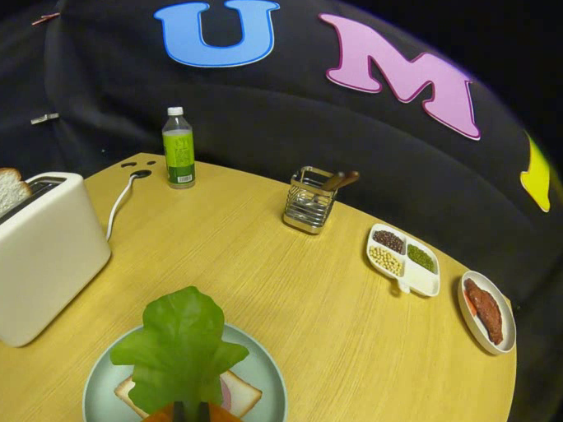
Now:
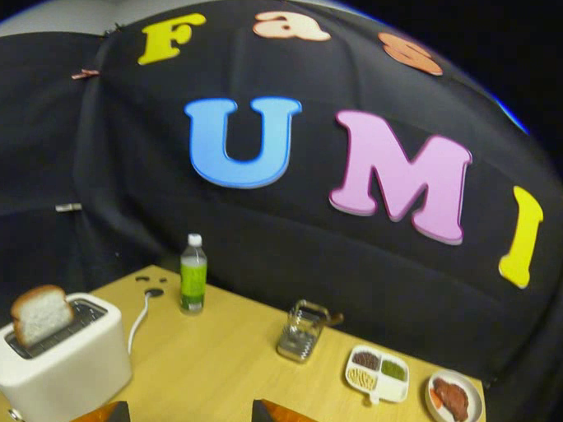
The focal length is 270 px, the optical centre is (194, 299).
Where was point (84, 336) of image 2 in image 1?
[33, 207]
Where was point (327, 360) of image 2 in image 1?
[343, 235]
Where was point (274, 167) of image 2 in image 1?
[260, 48]
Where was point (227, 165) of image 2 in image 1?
[207, 51]
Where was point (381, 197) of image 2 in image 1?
[385, 81]
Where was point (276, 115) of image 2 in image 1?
[254, 10]
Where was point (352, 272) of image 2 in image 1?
[364, 147]
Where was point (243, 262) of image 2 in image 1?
[239, 139]
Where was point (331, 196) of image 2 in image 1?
[328, 73]
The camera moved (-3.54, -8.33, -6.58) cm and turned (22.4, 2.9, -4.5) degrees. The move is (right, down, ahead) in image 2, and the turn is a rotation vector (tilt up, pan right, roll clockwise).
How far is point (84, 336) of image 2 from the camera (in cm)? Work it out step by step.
In image 1: (33, 207)
Lens distortion: too large to triangulate
Depth by eye: about 31.6 cm
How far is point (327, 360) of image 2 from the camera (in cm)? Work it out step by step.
In image 1: (343, 235)
Lens distortion: too large to triangulate
Depth by eye: about 51.2 cm
